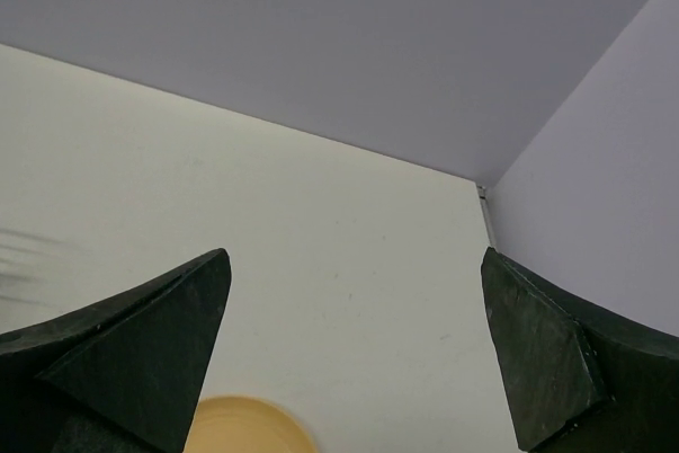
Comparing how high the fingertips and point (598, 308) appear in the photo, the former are higher.
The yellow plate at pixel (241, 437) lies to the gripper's left.
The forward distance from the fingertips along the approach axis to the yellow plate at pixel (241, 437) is 2.5 cm.
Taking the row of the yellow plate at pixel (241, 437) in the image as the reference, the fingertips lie above it.
